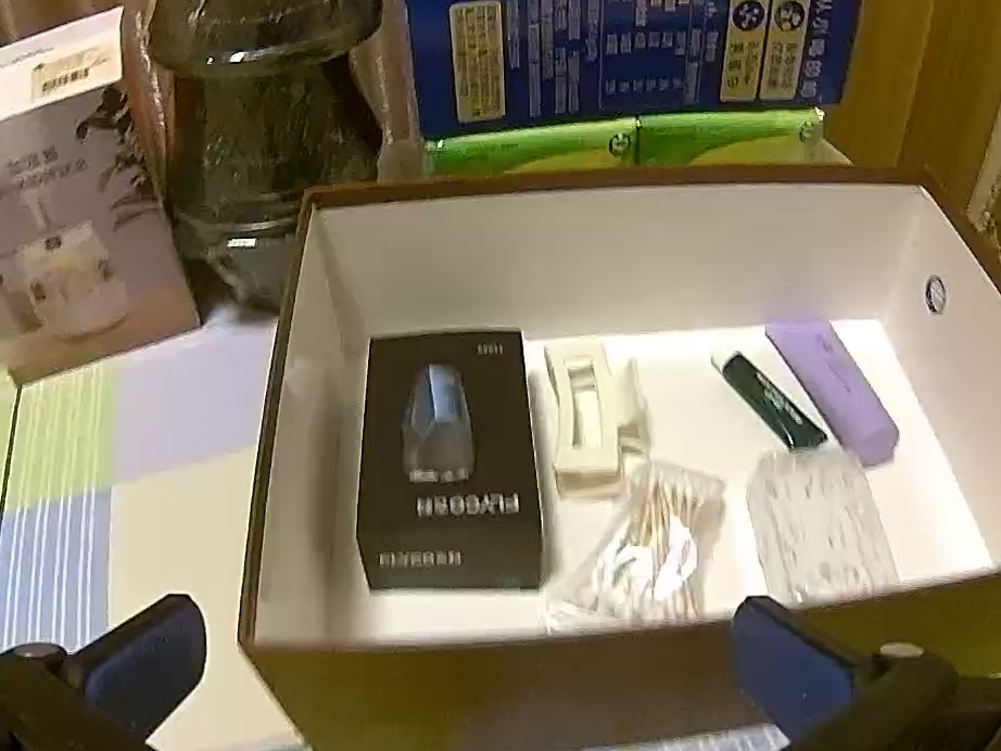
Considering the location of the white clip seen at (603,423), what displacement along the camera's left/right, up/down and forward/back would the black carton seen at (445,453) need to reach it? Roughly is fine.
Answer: 3 inches right / 0 inches up / 1 inch forward
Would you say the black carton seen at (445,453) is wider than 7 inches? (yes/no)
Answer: no
